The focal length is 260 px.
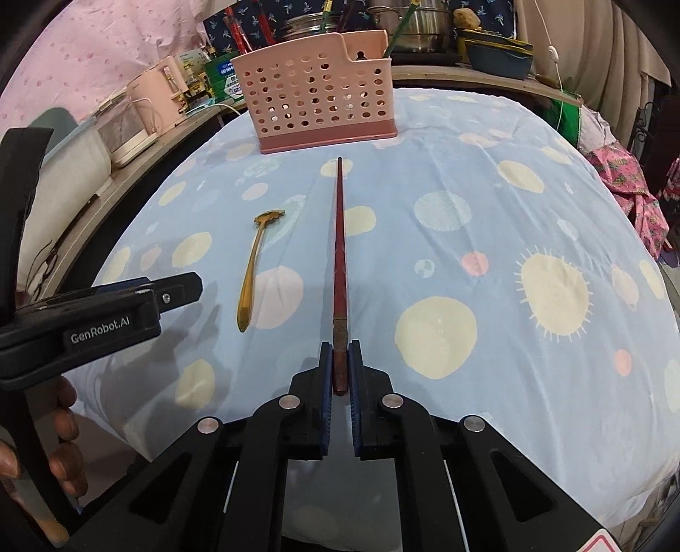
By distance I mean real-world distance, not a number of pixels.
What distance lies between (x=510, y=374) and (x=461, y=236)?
100mm

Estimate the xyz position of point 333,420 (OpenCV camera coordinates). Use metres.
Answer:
(-0.004, 0.067, 0.119)

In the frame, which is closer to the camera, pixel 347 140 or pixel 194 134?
pixel 347 140

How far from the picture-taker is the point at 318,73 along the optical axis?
22.2 cm

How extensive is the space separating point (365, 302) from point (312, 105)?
0.817 ft

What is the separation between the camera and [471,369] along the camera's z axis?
0.121 m

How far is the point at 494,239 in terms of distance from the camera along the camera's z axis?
6.47 inches

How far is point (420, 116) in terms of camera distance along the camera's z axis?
31.8cm

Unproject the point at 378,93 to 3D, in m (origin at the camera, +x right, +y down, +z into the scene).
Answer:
(0.043, -0.225, 0.246)

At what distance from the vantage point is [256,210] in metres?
0.235

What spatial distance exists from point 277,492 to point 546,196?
282 mm

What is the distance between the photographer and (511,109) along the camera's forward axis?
1.111 feet

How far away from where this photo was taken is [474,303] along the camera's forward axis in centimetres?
14.1

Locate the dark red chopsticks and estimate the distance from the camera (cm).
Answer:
(341,255), 16.7 cm

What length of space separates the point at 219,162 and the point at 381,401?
389 millimetres

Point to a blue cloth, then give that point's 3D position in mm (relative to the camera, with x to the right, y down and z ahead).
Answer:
[489, 221], at (113, -49, 174)

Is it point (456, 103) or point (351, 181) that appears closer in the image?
point (351, 181)

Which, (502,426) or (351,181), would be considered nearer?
(502,426)

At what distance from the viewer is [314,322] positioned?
0.154 metres
